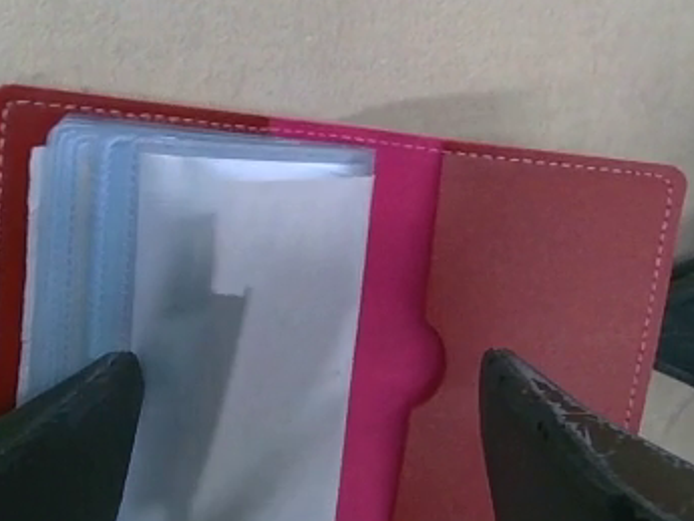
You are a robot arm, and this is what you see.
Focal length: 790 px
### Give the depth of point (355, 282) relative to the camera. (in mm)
170 mm.

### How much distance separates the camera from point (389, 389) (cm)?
18.5 cm.

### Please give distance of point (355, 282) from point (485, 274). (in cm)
3.2 cm.

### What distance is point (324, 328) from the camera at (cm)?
16.9 cm.

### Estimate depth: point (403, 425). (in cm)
18.8 cm.

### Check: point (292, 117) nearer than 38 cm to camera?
Yes.

